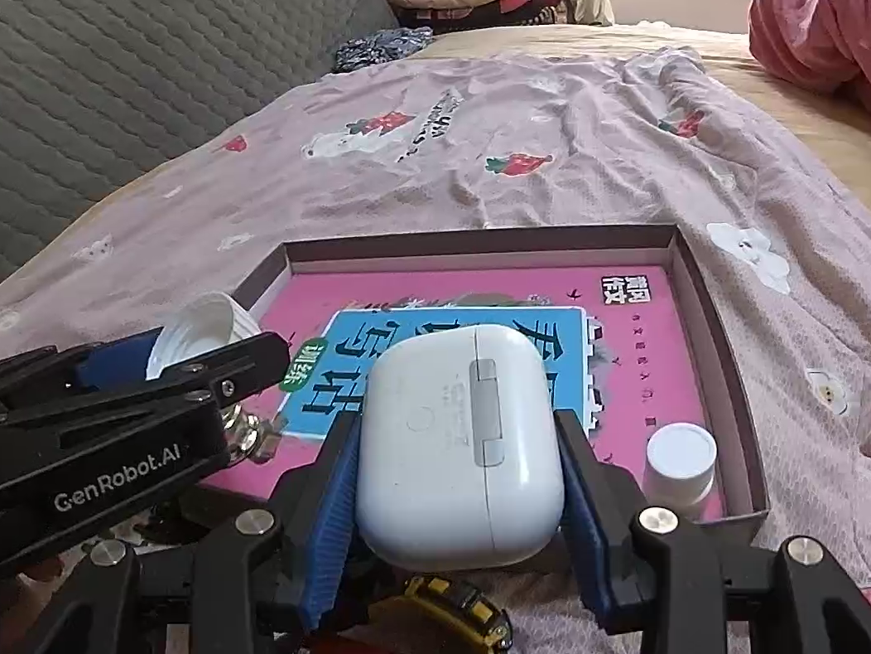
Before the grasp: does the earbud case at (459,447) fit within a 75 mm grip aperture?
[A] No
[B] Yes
B

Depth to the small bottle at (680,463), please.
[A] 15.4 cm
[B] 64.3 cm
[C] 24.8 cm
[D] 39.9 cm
A

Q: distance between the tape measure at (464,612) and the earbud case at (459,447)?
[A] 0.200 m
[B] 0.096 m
B

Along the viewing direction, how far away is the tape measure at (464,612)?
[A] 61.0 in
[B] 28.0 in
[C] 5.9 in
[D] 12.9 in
C

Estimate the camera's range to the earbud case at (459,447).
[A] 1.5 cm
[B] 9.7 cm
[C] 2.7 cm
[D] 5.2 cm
B

